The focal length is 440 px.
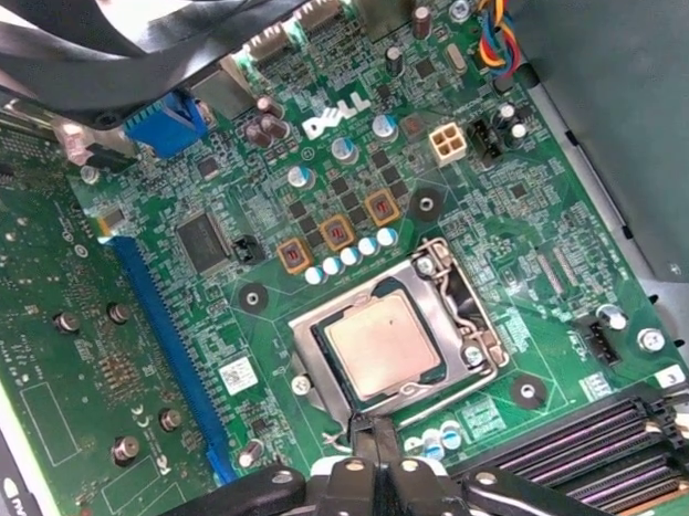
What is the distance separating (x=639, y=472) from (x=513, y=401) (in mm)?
43

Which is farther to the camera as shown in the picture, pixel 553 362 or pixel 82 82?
pixel 553 362

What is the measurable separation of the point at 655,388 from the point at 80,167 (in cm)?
22.9

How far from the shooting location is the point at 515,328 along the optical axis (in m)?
0.155

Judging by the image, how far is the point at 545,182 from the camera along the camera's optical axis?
15.4cm

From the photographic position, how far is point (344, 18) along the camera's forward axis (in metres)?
0.167

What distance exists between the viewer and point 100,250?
0.531 ft

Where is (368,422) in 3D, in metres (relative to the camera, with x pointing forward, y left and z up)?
(0.139, -0.008, -0.053)

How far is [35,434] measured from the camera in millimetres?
107

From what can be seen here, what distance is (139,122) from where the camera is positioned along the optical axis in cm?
14.9

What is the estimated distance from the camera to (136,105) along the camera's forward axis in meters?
0.120

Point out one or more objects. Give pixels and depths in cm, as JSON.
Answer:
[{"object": "green motherboard", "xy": [92, 359], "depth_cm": 13.3}, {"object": "cpu", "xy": [380, 343], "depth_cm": 15.6}]

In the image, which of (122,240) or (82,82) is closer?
(82,82)

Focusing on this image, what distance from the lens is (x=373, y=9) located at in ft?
0.497

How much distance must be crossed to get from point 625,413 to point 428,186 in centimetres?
10.2

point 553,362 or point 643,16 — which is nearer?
point 643,16

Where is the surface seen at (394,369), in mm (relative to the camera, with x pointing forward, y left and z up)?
(155, -18, -40)

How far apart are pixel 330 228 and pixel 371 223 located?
1.6cm
